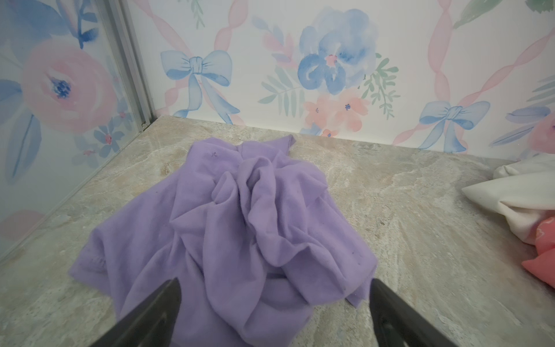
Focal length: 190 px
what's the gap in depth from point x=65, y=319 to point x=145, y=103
261 millimeters.
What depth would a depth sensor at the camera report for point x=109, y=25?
333 millimeters.
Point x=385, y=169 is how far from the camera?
375 millimeters.
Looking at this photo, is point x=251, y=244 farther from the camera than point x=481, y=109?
No.
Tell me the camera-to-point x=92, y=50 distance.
319 millimeters.
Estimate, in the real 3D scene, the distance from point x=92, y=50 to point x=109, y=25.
52 millimeters.
